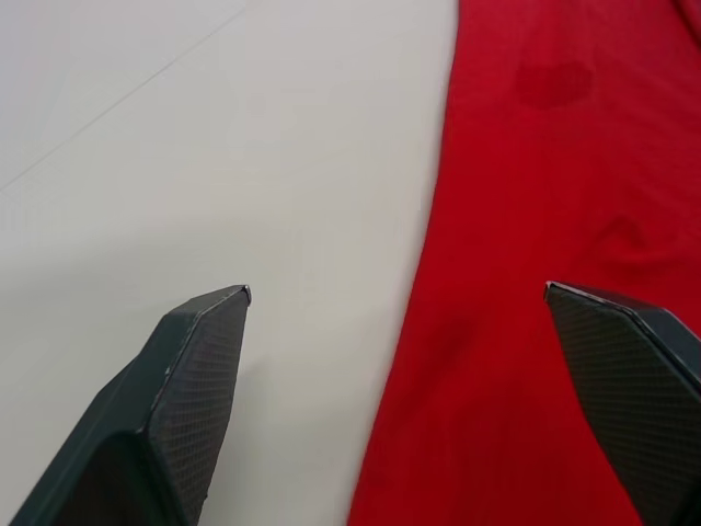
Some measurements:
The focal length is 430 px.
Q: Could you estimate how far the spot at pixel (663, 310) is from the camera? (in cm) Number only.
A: 7
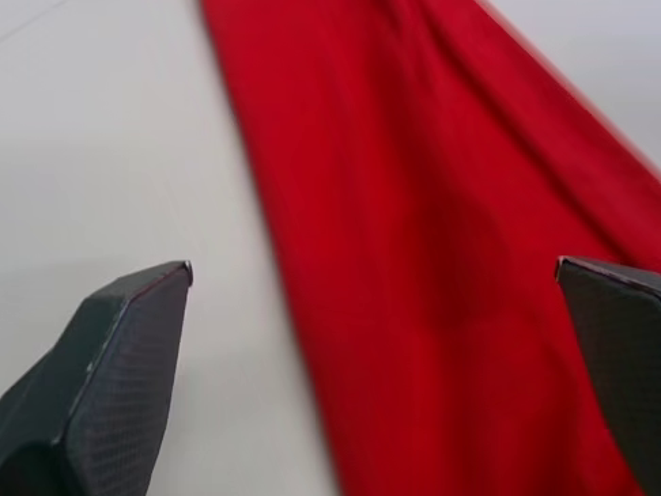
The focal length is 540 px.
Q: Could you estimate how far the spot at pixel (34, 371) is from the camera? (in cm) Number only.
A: 6
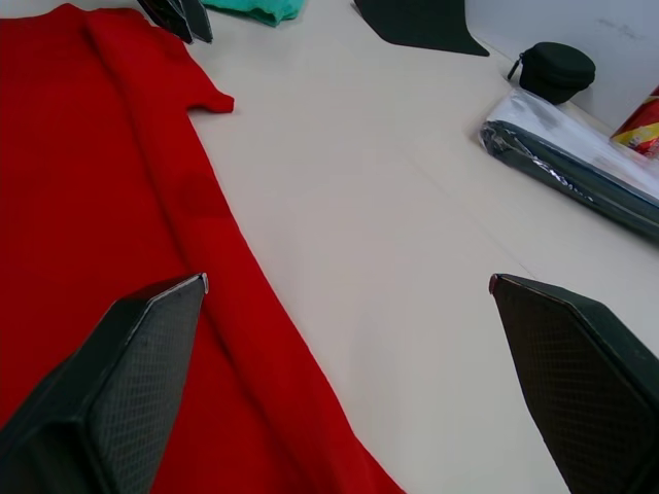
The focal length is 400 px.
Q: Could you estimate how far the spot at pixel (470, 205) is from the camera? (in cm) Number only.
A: 32
